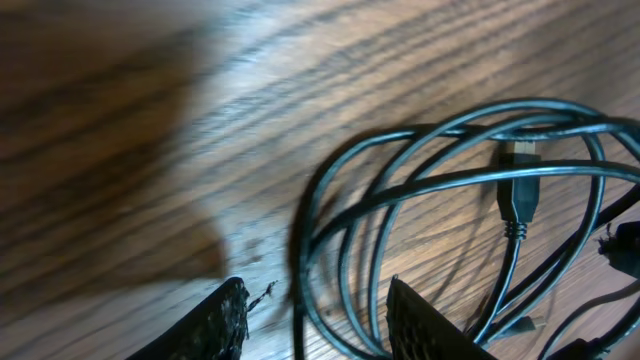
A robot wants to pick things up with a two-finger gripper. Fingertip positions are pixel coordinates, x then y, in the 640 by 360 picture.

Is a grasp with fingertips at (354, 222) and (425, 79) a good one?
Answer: No

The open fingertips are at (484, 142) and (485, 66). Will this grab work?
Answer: No

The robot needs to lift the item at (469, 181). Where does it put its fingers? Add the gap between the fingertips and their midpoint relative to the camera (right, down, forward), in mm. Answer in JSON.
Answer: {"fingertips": [[426, 133], [430, 202]], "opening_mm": 28, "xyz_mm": [39, -4, 117]}

